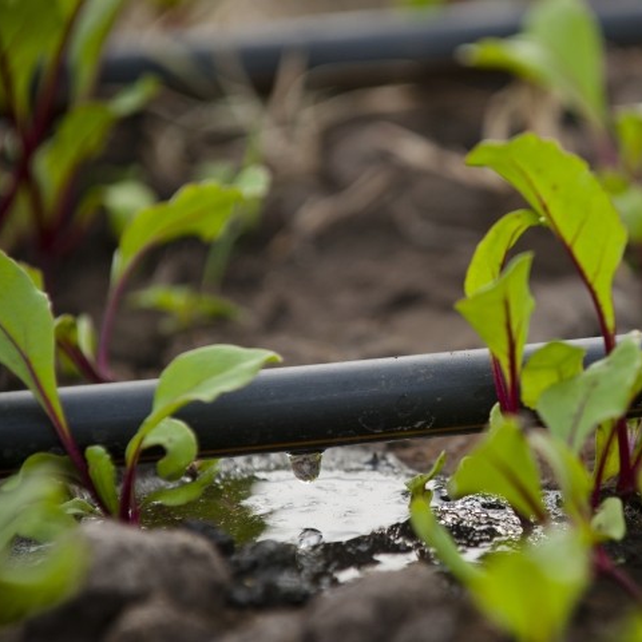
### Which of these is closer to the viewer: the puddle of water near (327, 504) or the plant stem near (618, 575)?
the plant stem

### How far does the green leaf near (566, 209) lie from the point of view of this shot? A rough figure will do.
35 cm

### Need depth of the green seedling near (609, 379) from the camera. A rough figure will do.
32 cm

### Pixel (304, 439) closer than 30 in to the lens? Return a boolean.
true

